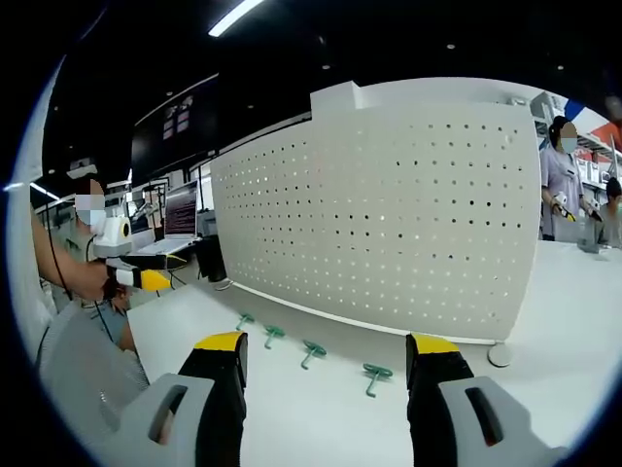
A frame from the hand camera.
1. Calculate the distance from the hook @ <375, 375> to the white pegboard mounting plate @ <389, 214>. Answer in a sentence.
The white pegboard mounting plate @ <389, 214> lies at a distance from the hook @ <375, 375> of about 23.2cm.
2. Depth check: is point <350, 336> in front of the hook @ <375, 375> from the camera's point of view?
No
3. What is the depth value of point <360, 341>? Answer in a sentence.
From where the picture was taken, point <360, 341> is about 32.1cm away.
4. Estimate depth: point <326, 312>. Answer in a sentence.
The depth at point <326, 312> is 39.9cm.
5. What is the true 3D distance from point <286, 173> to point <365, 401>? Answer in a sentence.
The straight-line distance between point <286, 173> and point <365, 401> is 38.6cm.
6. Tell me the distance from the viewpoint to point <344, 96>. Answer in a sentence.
The camera sees point <344, 96> at a depth of 238.6cm.
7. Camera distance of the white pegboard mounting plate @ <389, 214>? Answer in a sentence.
The depth of the white pegboard mounting plate @ <389, 214> is 28.5cm.
